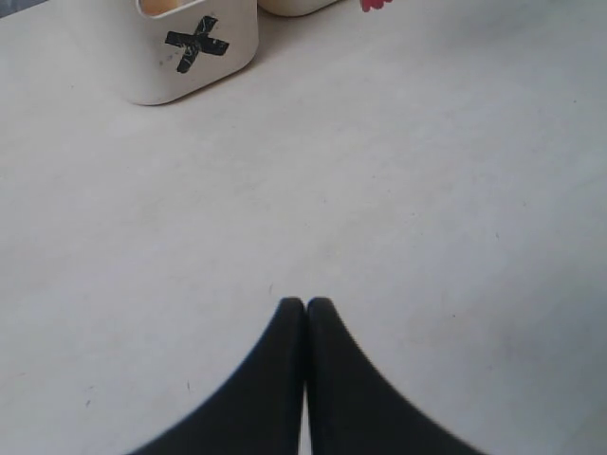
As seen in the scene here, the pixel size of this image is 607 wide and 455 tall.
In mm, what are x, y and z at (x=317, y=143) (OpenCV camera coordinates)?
(13, -56, 419)

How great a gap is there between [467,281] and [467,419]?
0.306 feet

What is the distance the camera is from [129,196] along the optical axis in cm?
39.0

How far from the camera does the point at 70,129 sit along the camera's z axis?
1.432 ft

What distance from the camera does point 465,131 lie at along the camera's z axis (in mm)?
423

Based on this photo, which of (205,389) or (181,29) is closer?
(205,389)

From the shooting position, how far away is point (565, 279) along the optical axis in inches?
13.25

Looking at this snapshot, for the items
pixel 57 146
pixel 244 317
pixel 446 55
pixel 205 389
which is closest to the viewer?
pixel 205 389

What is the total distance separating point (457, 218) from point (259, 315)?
0.171 m

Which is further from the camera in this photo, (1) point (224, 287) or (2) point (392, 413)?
(1) point (224, 287)

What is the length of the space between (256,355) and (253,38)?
1.386 feet

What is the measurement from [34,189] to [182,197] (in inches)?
4.98

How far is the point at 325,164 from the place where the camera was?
0.404 m

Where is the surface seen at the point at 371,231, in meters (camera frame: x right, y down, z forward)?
(0.054, 0.020, 0.363)

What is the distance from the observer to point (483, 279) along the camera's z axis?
33.8 cm

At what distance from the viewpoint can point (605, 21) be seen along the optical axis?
1.675 ft

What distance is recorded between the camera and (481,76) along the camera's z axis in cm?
46.4

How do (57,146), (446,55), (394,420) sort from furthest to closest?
(446,55)
(57,146)
(394,420)

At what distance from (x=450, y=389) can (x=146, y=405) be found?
19.1 cm

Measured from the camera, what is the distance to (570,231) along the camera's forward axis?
1.178ft

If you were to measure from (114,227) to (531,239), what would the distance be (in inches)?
12.72

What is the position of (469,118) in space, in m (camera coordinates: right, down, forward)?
(0.154, -0.080, 0.431)

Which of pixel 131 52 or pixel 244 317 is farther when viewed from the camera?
pixel 131 52
